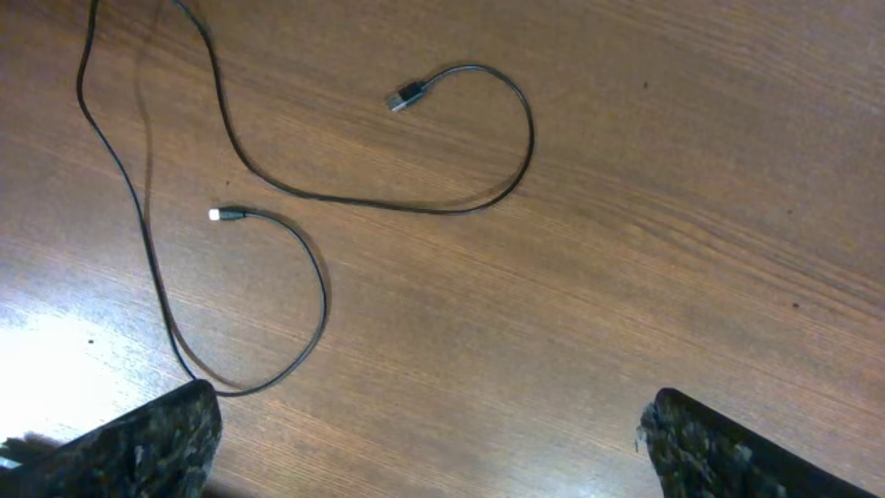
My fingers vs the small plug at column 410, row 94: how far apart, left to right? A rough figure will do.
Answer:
3 centimeters left
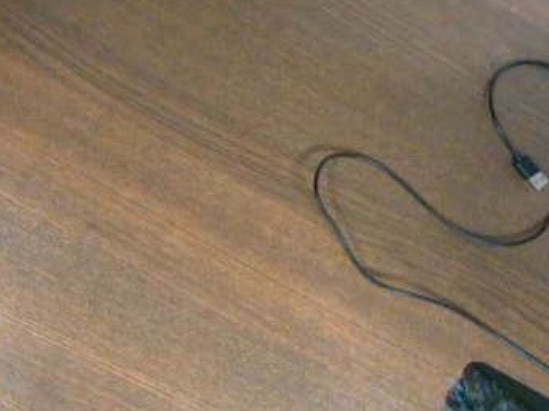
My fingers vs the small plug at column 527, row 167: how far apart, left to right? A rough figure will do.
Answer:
27 centimeters right
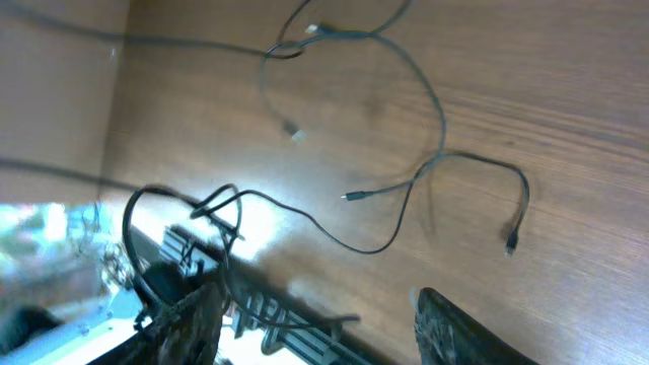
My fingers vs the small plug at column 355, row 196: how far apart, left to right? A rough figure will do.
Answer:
5 centimeters right
